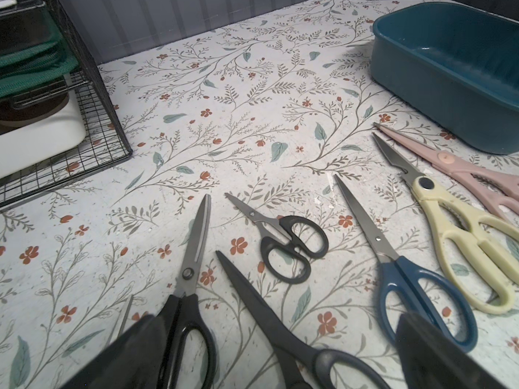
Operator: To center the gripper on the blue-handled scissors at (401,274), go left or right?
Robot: Right
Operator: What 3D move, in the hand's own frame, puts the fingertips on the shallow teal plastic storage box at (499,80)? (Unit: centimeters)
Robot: 30.5 cm right, then 5.7 cm up, then 30.0 cm forward
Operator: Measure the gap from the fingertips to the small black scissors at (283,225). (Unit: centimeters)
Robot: About 14.0 cm
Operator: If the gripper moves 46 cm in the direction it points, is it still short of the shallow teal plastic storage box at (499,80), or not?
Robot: Nope
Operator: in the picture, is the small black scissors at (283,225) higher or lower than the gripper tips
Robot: Higher
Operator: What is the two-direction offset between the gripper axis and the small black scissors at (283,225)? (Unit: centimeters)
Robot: 0.6 cm right, then 4.9 cm down
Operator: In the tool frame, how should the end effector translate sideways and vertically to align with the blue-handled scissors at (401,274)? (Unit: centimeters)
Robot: 10.1 cm right, then 6.4 cm down
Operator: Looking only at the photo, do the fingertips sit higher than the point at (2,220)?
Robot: Nope
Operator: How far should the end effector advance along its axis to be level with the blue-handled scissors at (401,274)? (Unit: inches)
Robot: About 3.4 in
